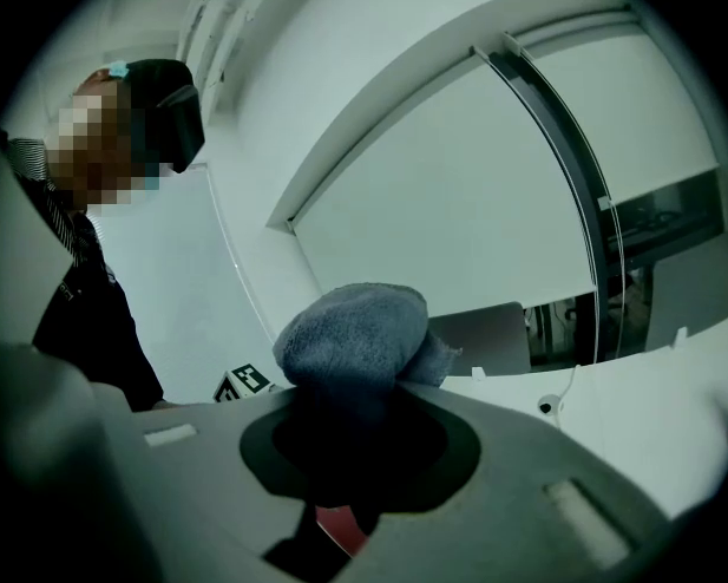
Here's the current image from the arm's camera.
Measured from the camera, the surface at (365,214) is 23 inches away.
From the viewpoint of this photo, the surface at (208,345) is 28 inches away.
The distance from the camera to the surface at (355,148) is 20 inches.
The surface at (216,297) appears at a camera distance of 31 inches.
In this photo, of the surface at (359,148) and the surface at (317,171), the more distant one is the surface at (317,171).
The depth of the surface at (365,194) is 22 inches.
As the crow flies, the surface at (216,297) to the surface at (317,171) is 31 inches.
